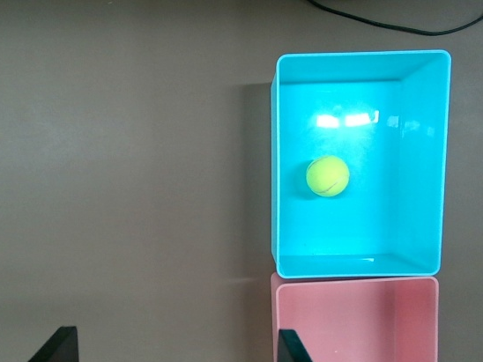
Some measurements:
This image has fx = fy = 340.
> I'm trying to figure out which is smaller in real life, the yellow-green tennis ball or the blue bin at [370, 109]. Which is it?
the yellow-green tennis ball
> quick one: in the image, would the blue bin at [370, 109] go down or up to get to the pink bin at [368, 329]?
down
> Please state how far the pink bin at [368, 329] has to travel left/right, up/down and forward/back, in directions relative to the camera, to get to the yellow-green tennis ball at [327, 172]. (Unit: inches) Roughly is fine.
4 inches to the left, 11 inches up, 4 inches back
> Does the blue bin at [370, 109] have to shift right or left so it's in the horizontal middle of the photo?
left
